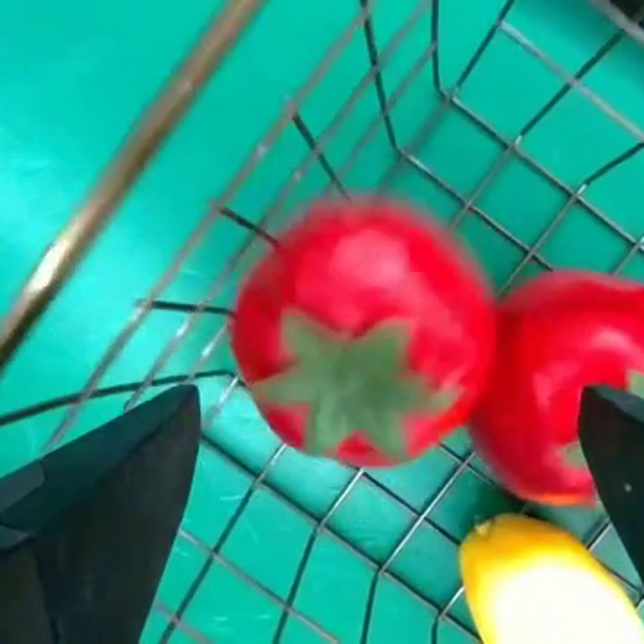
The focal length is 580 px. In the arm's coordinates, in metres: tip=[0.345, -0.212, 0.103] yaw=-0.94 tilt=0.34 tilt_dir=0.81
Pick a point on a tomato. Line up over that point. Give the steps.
Tomato: at (362, 337)
Where the gripper would land: (404, 400)
Error right in the picture ≈ -0.009 m
Error up in the picture ≈ 0.014 m
Picture right, in the arm's axes = (cos(yaw), sin(yaw)) = (cos(-0.94), sin(-0.94)) = (0.590, -0.808)
Picture up, in the arm's axes = (-sin(yaw), cos(yaw)) = (0.808, 0.590)
Move = error right · picture right + error up · picture up = -0.009 · (0.590, -0.808) + 0.014 · (0.808, 0.590) = (0.006, 0.016) m
Target = tip + move = (0.345, -0.212) + (0.006, 0.016) = (0.351, -0.196) m
Length of the move = √(0.006² + 0.016²) = 0.017 m
Lined up to begin with (within 0.02 m)? 0.017 < 0.02, so yes
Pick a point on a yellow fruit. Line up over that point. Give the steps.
Yellow fruit: at (544, 596)
Where the gripper would land: (404, 400)
Error right in the picture ≈ 0.044 m
Error up in the picture ≈ -0.067 m
Picture right, in the arm's axes = (cos(yaw), sin(yaw)) = (cos(-0.94), sin(-0.94)) = (0.590, -0.808)
Picture up, in the arm's axes = (-sin(yaw), cos(yaw)) = (0.808, 0.590)
Move = error right · picture right + error up · picture up = 0.044 · (0.590, -0.808) + (-0.067) · (0.808, 0.590) = (-0.028, -0.075) m
Target = tip + move = (0.345, -0.212) + (-0.028, -0.075) = (0.317, -0.287) m
Length of the move = √((-0.028)² + (-0.075)²) = 0.080 m
Lined up to begin with (within 0.02 m)? 0.080 ≥ 0.02, so no
